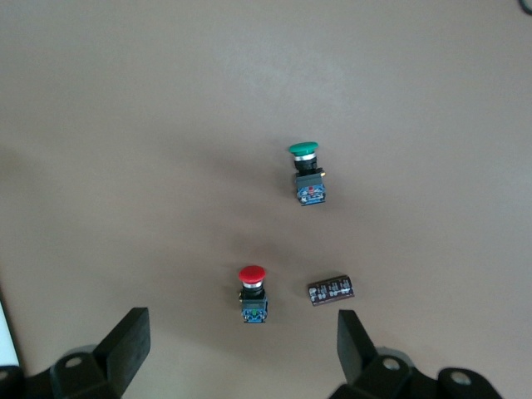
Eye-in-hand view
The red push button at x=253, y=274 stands 0.034 m high.
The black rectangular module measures 0.031 m across.
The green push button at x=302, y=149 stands 0.030 m high.
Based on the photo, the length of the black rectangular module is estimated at 0.061 m.
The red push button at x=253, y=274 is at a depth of 0.454 m.
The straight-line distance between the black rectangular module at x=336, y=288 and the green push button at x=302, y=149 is 0.203 m.
